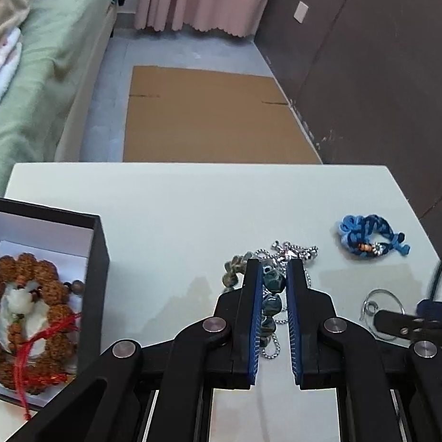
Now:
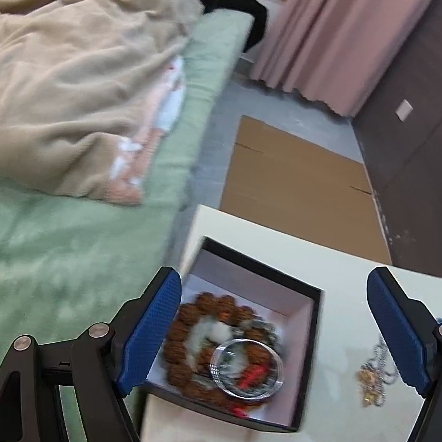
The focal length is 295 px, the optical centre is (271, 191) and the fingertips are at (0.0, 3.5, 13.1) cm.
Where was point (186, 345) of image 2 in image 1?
out of view
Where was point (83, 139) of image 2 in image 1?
out of view
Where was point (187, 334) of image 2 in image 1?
out of view
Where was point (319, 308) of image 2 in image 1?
[96, 238]
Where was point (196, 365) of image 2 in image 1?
[6, 342]
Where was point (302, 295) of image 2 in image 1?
[85, 227]
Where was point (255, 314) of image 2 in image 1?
[50, 266]
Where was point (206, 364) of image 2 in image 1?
[12, 339]
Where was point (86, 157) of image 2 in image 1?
out of view
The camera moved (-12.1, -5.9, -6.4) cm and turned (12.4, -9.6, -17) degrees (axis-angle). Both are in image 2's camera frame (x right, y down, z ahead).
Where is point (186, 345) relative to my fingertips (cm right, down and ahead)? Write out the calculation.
Match in image 1: out of view, so can't triangulate
Depth by eye: about 19.4 cm
Right of the camera: about -6.5 cm
Down from the camera: about 11.6 cm
From the fingertips = (right, down, depth) - fingertips = (-6.5, 11.6, 19.4) - (0.0, 3.5, 13.1) = (-6.5, 8.1, 6.3) cm
Is that point where the fingertips would close? no
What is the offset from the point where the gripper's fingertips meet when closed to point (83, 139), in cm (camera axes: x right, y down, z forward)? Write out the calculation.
Match in image 1: out of view, so can't triangulate
Depth by eye: about 24.1 cm
Right of the camera: about -18.3 cm
Down from the camera: about -5.1 cm
From the fingertips = (right, down, depth) - fingertips = (-18.3, -5.1, 24.1) - (0.0, 3.5, 13.1) = (-18.3, -8.6, 11.0) cm
Is that point where the fingertips would close? no
